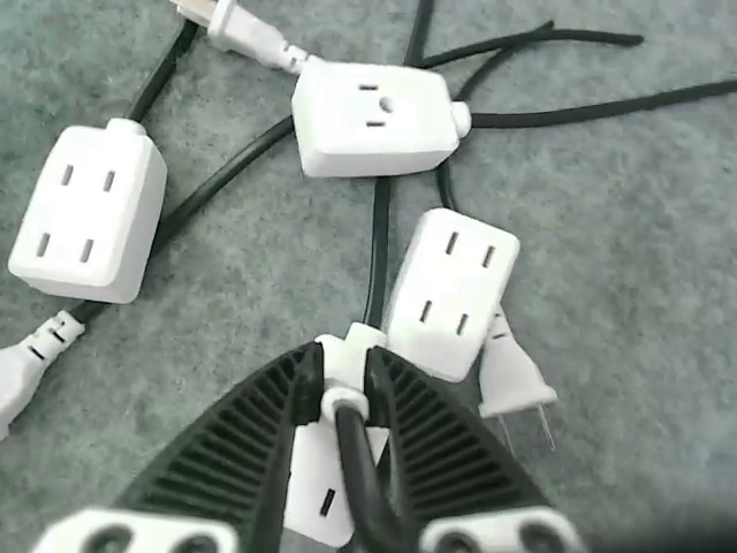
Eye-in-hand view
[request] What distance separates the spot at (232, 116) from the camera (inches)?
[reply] 7.1
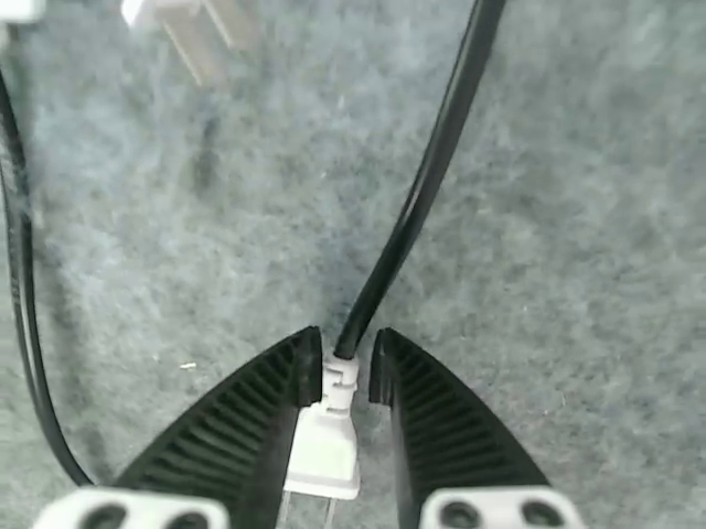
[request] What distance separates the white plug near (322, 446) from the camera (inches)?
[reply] 5.0
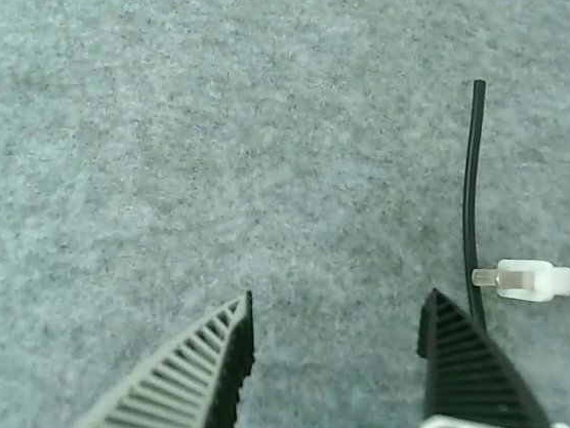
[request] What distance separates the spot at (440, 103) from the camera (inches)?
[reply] 8.8
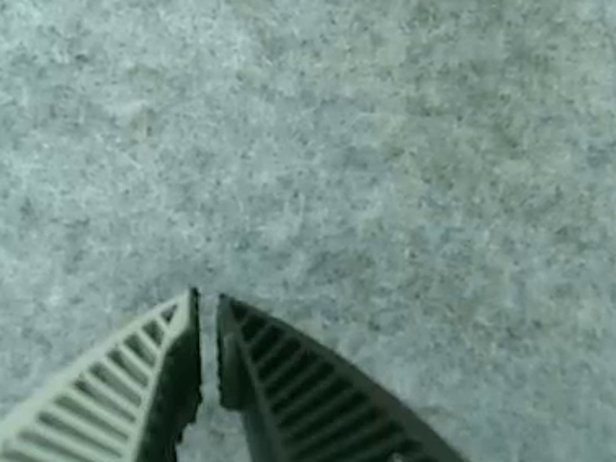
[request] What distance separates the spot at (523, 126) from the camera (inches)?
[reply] 6.6
